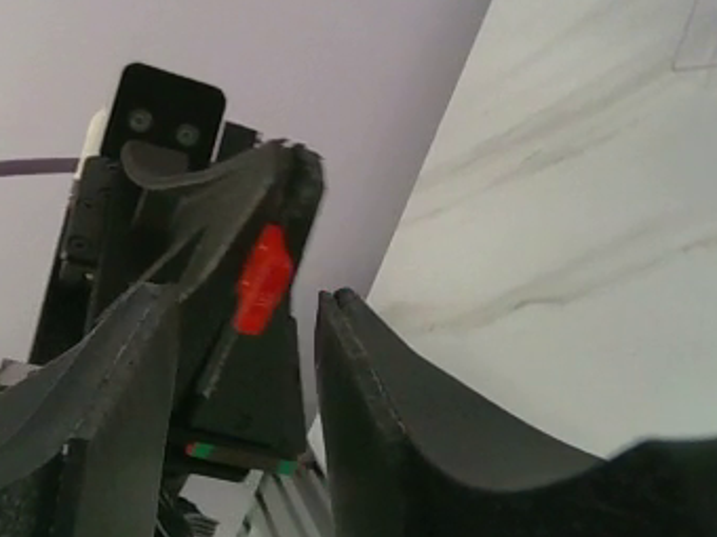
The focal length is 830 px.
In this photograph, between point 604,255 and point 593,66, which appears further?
point 593,66

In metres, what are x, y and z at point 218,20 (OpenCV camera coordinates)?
(-0.116, -0.206, 0.666)

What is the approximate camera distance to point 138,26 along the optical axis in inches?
25.49

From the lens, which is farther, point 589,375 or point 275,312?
point 589,375

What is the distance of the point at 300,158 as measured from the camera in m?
0.16

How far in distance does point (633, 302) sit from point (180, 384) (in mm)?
298

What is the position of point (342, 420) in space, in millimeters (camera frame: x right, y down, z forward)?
(-2, 19, 107)

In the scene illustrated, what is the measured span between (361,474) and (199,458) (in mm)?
124

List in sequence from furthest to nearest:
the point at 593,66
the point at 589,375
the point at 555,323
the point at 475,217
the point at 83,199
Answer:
the point at 475,217
the point at 593,66
the point at 555,323
the point at 589,375
the point at 83,199

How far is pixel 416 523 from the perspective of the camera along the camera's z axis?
0.207 feet

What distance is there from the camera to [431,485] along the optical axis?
0.210 ft

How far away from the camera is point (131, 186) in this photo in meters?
0.24

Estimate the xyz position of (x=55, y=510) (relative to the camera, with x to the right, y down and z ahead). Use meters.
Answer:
(-0.023, 0.018, 0.062)

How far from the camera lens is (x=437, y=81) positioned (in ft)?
2.41

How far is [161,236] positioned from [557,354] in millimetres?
297

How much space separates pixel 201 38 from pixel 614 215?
0.37 metres

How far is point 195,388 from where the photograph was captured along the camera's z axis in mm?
188

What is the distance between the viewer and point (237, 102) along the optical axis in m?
0.69

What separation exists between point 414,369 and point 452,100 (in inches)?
24.72

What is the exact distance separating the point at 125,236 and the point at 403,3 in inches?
21.23

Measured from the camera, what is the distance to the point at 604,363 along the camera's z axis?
433mm

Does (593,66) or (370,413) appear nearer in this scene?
(370,413)

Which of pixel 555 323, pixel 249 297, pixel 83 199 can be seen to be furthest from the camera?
pixel 555 323
